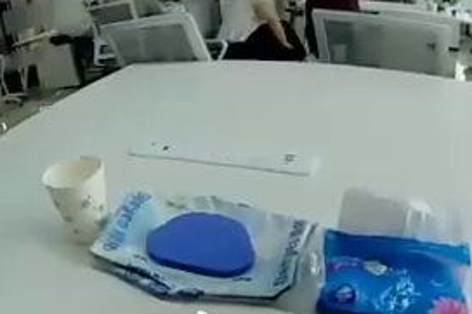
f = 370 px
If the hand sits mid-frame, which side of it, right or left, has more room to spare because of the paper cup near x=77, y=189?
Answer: right
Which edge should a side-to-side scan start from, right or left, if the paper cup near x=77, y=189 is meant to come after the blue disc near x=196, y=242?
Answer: right
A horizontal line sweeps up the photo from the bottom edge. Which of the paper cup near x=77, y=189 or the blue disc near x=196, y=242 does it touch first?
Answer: the blue disc
